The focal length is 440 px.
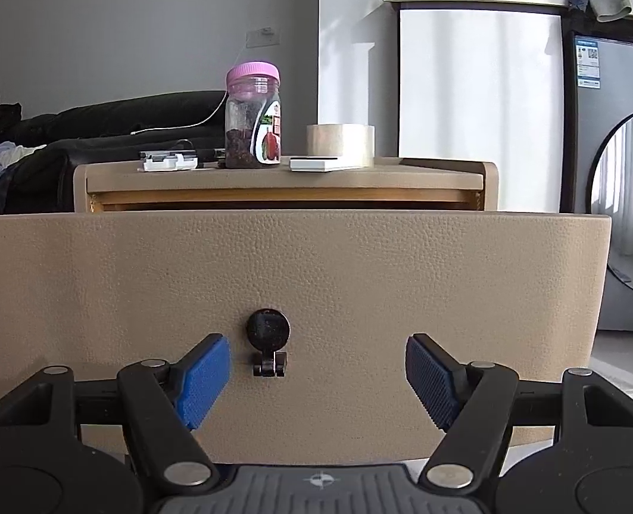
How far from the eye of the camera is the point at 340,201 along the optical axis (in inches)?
17.54

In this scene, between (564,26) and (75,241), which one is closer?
(75,241)

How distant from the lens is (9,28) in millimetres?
2428

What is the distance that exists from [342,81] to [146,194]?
1.000 meters

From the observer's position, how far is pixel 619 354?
91.3 cm

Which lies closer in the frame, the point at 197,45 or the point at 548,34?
the point at 548,34

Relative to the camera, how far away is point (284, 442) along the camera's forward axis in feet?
0.790

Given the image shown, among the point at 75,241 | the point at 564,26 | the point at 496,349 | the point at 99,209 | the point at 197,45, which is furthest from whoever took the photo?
the point at 197,45

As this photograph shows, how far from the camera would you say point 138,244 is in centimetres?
21.3

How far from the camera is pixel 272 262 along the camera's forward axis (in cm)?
21.7

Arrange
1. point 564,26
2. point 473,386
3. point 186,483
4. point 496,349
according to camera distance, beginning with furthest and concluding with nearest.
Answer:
point 564,26, point 496,349, point 473,386, point 186,483

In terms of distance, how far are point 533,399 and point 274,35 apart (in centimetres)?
200.6

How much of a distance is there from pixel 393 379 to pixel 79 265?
7.10 inches

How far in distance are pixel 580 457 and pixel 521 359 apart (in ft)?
0.649

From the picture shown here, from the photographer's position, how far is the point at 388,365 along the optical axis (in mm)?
232

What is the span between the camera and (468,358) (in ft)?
0.764

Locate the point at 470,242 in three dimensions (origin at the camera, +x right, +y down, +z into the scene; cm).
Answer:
(7.9, -0.7, 21.9)

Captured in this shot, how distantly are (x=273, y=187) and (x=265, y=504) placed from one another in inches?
14.93

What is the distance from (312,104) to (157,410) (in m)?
1.861

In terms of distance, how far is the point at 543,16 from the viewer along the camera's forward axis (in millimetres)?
932

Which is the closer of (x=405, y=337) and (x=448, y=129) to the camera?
(x=405, y=337)

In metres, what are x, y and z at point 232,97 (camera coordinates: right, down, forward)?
(-0.096, -0.182, 0.480)

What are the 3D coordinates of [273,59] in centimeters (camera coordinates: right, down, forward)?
(-19.3, -87.1, 182.4)
